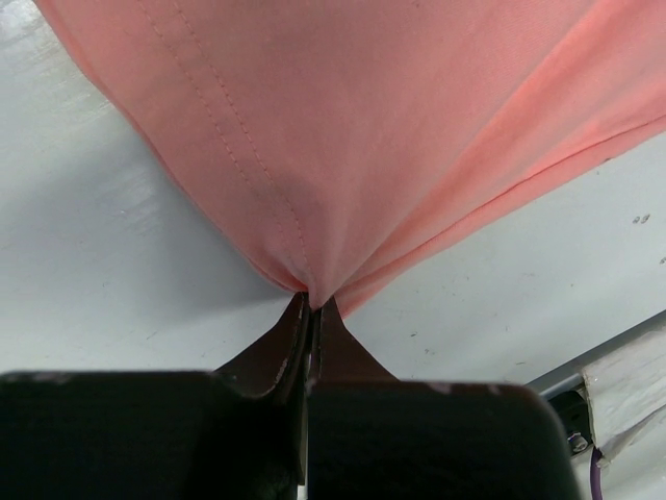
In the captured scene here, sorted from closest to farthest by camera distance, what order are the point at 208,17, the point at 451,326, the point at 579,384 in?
the point at 208,17 → the point at 451,326 → the point at 579,384

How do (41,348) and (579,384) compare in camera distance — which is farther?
(579,384)

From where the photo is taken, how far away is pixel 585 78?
0.444ft

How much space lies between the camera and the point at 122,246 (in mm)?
126

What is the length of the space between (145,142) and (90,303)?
0.06 metres

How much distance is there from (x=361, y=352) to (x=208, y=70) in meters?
0.08

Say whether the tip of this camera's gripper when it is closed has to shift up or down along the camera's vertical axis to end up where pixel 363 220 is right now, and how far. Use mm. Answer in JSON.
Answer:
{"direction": "up", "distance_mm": 29}

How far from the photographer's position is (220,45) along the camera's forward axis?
0.345ft

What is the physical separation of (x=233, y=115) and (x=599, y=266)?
0.18m

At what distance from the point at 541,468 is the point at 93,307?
14.3cm

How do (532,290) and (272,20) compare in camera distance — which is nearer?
(272,20)

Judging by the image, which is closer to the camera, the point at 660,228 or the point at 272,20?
the point at 272,20

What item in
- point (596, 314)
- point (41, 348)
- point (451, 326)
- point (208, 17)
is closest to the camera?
point (208, 17)

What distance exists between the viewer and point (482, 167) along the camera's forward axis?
0.14 meters

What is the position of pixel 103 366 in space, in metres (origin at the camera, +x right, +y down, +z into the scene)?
(-0.085, 0.042, 0.150)

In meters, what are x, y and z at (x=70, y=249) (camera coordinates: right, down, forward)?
(-0.079, -0.001, 0.123)

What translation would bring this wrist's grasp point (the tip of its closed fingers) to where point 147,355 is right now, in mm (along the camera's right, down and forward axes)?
(-63, 21, 3)

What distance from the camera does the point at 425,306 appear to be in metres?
0.18

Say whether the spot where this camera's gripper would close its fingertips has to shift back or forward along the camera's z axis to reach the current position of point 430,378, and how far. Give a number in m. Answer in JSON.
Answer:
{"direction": "forward", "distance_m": 0.059}

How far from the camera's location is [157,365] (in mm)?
156

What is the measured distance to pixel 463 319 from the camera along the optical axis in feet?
0.62

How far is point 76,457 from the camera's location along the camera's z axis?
0.097 ft

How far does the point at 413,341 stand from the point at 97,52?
159mm

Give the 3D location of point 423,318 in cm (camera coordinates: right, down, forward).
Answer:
(4.1, 2.9, 18.2)

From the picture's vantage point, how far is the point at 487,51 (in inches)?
4.81

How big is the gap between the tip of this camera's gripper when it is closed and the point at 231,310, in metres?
0.03

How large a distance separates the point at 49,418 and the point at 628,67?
0.18 m
